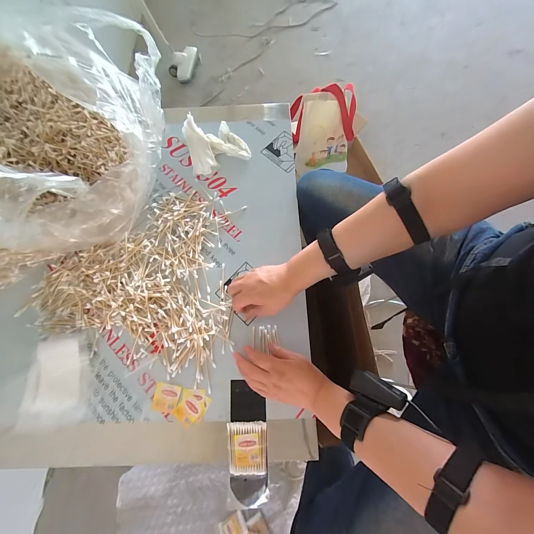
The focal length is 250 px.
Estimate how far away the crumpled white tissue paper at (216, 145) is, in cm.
60.7
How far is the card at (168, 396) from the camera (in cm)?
44.7
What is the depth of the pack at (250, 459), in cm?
41.0
